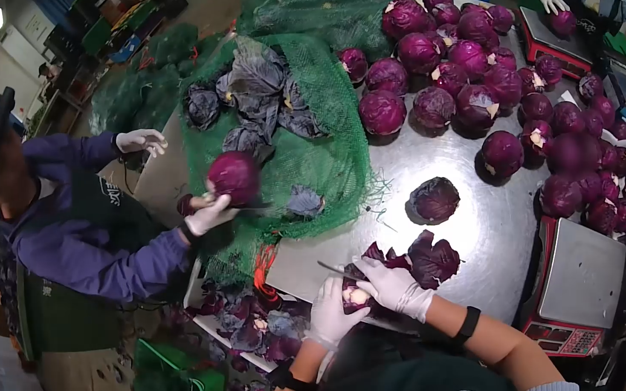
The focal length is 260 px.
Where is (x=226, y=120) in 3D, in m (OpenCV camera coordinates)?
(-0.295, -0.247, 0.828)

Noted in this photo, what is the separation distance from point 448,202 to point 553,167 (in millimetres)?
361

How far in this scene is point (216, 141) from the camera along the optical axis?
0.80m

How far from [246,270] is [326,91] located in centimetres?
48.3

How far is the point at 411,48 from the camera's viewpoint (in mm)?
542

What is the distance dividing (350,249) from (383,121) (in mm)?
305

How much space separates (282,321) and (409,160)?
62.8cm

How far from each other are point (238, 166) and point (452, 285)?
1.699 ft

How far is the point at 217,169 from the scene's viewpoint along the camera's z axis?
48.8 cm

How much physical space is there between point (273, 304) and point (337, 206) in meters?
0.43

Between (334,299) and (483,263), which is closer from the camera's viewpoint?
(334,299)

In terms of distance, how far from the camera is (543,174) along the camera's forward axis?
19.59 inches

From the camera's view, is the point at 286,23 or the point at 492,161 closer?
the point at 492,161

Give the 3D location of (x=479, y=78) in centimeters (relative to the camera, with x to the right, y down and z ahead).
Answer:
(47.5, -33.3, 58.6)

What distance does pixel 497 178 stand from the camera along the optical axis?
20.14 inches

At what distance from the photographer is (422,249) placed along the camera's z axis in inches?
20.68

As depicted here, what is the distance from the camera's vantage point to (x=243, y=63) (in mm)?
586

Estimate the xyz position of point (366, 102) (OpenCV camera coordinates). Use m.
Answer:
(0.124, -0.218, 0.577)

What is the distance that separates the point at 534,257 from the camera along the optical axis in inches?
17.50

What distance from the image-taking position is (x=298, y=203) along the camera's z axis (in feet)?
2.09

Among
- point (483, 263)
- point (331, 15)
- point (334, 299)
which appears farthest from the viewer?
point (331, 15)

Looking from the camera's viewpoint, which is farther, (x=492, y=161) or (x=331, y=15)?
(x=331, y=15)

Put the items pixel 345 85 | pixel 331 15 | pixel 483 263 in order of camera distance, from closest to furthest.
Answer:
pixel 483 263
pixel 345 85
pixel 331 15
